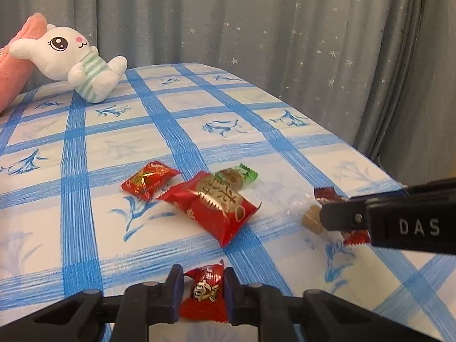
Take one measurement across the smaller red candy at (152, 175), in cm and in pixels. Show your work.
True size ≈ 4.2 cm
Endpoints: (132, 195), (166, 164)
Size in pixels = sqrt((166 - 132)^2 + (195 - 164)^2) = 46 px
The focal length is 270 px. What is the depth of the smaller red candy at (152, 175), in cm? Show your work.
Depth = focal length * true size / size in pixels = 270 * 4.2 / 46 = 24.7 cm
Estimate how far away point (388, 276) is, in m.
0.174
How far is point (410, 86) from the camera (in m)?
0.804
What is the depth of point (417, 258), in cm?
18.6
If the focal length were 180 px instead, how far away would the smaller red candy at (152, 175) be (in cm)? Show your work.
Depth = focal length * true size / size in pixels = 180 * 4.2 / 46 = 16.4 cm
